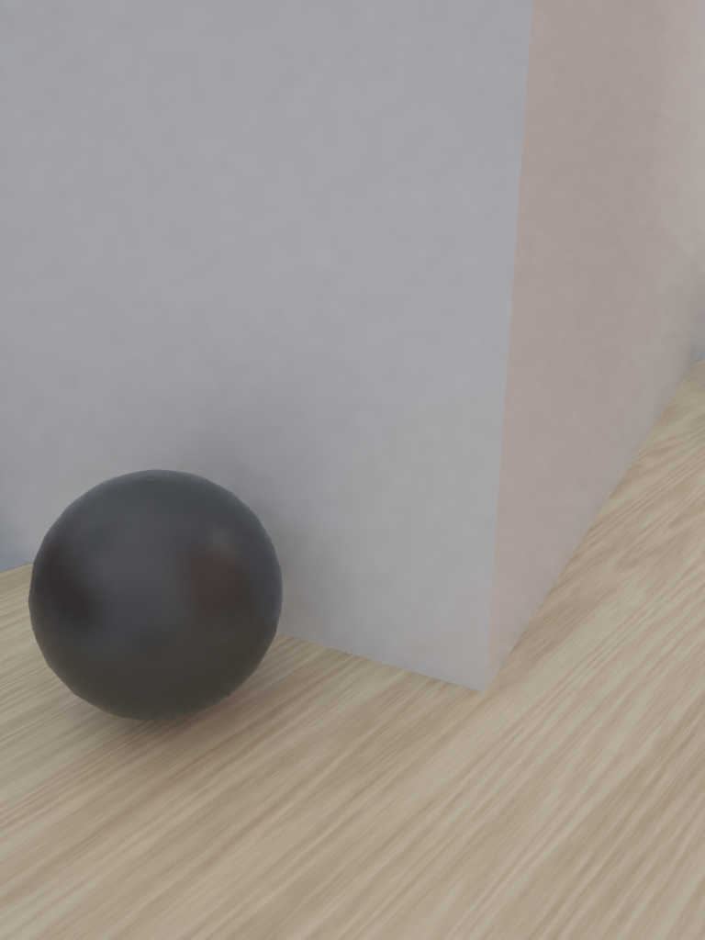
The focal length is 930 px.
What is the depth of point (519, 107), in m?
0.18
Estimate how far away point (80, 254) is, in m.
0.24
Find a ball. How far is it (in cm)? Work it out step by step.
Location: (155, 595)
Endpoints: (66, 684), (245, 505)
Size in the image = √((245 − 66)² + (684 − 505)²) = 253 px
Real size ≈ 5.4 cm
Distance from the camera = focal length × real size ÷ size in the image = 930 × 5.4 ÷ 253 = 19.8 cm
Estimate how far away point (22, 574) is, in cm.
28.2
